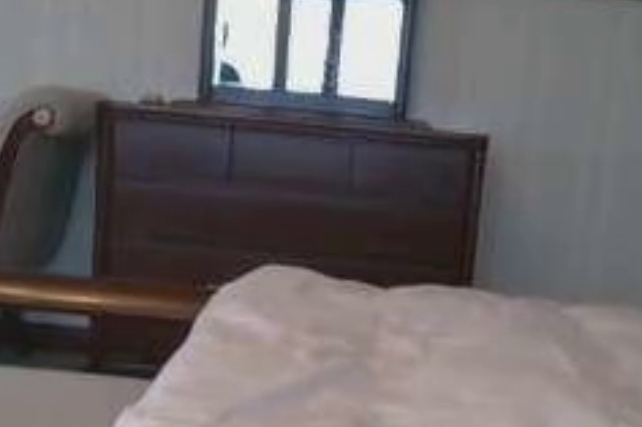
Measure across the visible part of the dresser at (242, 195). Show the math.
True size ≈ 113.1 cm
Opposite edges: (99, 190), (477, 204)
Apparent size = √((477 − 99)² + (204 − 190)²) = 378 px
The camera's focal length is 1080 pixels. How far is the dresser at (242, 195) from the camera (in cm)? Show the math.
Depth = focal length × true size ÷ apparent size = 1080 × 113.1 ÷ 378 = 323.1 cm
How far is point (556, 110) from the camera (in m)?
3.660
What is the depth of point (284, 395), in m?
1.014
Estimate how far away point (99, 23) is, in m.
3.573
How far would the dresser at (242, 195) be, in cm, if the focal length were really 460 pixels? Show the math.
Depth = focal length × true size ÷ apparent size = 460 × 113.1 ÷ 378 = 137.6 cm
